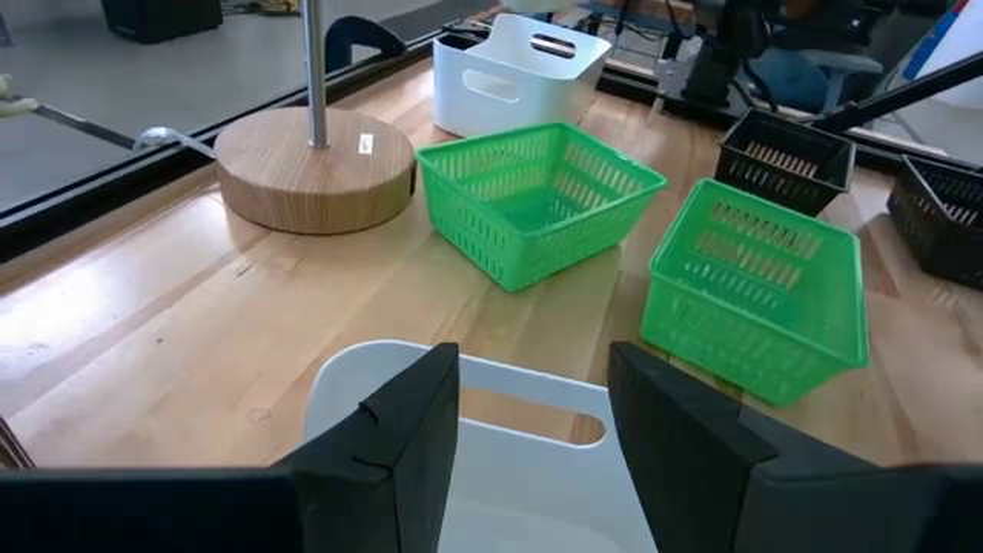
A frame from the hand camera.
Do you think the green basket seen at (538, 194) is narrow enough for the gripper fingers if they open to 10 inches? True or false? true
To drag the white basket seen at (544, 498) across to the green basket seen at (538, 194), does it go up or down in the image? up
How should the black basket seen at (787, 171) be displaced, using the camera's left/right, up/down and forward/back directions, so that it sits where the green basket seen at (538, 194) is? 8.7 inches to the left, then 0.9 inches down, then 0.2 inches back
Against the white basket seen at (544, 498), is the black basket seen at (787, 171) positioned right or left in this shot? right
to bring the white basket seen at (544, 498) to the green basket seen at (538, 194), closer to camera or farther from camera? farther
